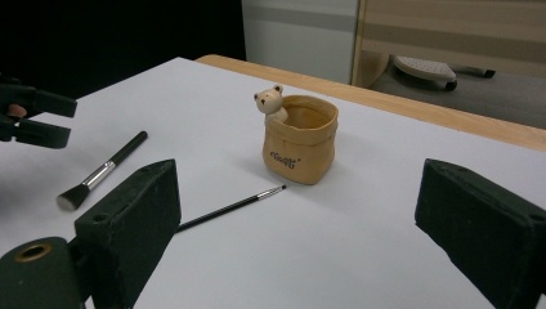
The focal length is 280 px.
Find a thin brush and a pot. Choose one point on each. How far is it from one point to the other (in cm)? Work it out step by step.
Thin brush: at (229, 207), depth ≈ 29.4 cm
Pot: at (299, 138), depth ≈ 27.6 cm
Offset in the image plane ≈ 10.1 cm
Depth offset = 29.4 - 27.6 = 1.8 cm
Straight-line distance = √(offset in the image plane² + depth offset²) = √(10.1² + 1.8²) = 10.3 cm
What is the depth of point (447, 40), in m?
1.25
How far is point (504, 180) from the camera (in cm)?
30.4
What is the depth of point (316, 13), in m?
1.45
